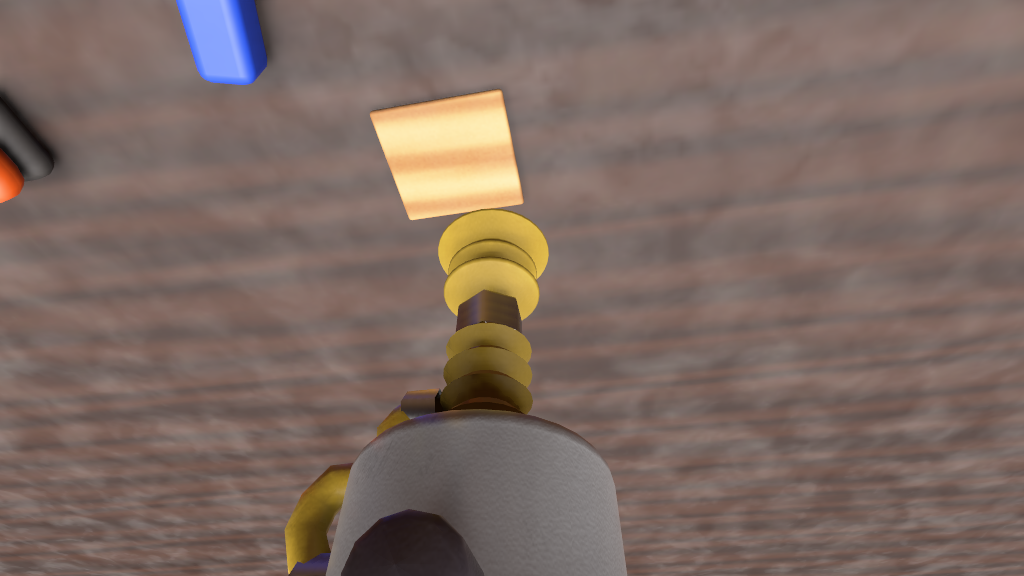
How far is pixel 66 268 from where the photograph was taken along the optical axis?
0.36 metres

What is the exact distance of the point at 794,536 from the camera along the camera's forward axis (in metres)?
0.65

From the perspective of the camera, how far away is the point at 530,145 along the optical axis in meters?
0.30

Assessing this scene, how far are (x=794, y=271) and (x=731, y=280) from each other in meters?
0.04

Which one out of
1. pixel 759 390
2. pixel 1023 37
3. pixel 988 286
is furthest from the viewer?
pixel 759 390

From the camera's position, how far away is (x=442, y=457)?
6.7 cm

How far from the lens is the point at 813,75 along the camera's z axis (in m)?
0.27

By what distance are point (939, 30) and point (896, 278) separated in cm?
16.6

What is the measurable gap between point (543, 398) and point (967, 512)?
1.693 feet

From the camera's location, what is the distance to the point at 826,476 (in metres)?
0.55

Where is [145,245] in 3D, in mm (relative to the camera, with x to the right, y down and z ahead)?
(-232, -27, 349)

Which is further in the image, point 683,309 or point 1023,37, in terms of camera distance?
point 683,309

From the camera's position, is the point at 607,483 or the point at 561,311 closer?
the point at 607,483

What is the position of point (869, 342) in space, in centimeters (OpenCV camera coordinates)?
(26.5, 4.0, 40.8)

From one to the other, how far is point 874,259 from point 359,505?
0.38 meters

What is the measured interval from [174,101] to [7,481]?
536 millimetres

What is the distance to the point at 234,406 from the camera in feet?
1.54

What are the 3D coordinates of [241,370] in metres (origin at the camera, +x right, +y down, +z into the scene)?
(-0.215, 0.065, 0.436)

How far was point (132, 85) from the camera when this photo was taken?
277mm

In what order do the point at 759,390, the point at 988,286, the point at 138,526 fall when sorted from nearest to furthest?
the point at 988,286, the point at 759,390, the point at 138,526

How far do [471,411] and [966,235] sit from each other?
394mm

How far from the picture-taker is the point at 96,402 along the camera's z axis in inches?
18.43

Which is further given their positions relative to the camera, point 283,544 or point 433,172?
point 283,544
